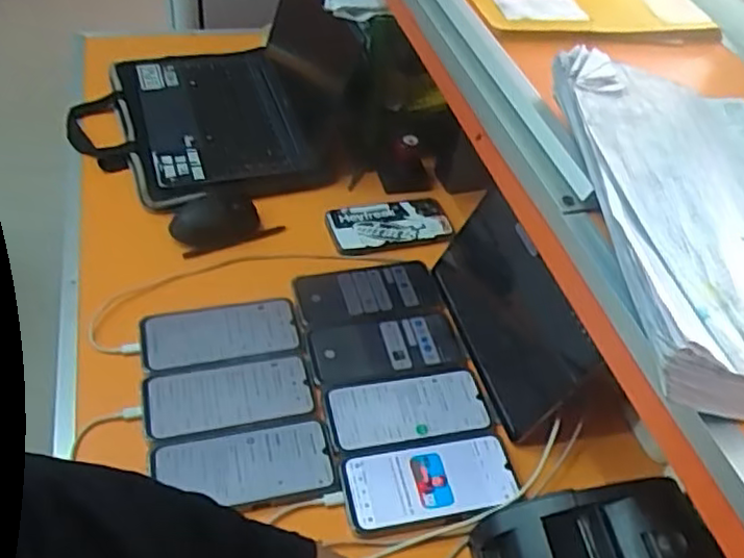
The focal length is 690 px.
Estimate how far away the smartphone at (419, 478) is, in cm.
66.8
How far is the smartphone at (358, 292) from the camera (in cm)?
83.6
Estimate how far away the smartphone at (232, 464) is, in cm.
65.6
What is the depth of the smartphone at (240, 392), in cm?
71.3
